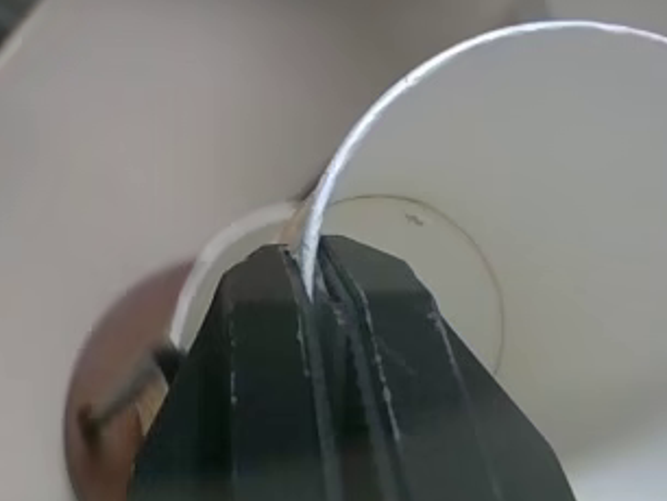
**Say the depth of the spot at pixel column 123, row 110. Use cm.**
approx. 29.4 centimeters

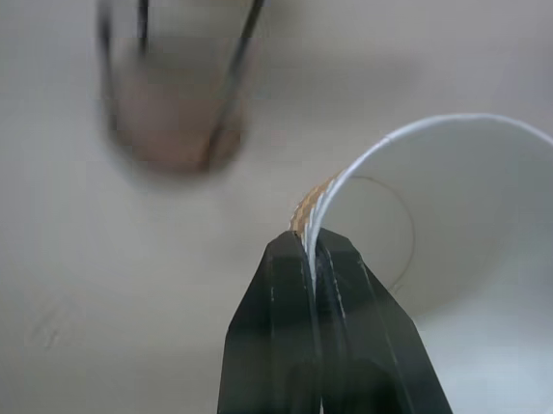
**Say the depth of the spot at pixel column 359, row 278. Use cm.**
approx. 7.0 centimeters

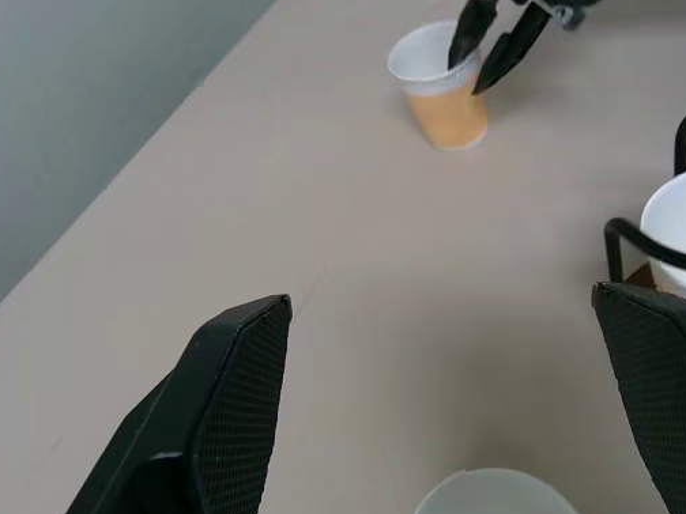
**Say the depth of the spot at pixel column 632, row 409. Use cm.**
approx. 8.8 centimeters

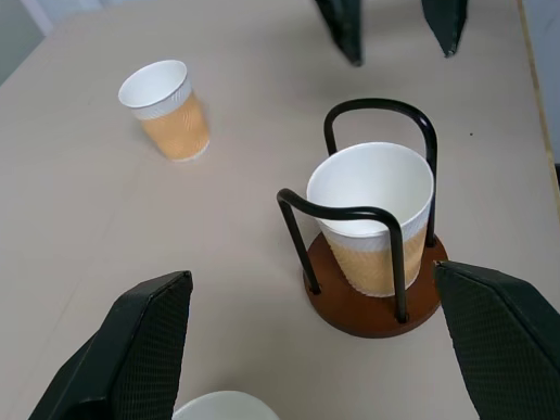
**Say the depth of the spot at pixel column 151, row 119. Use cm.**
approx. 39.5 centimeters

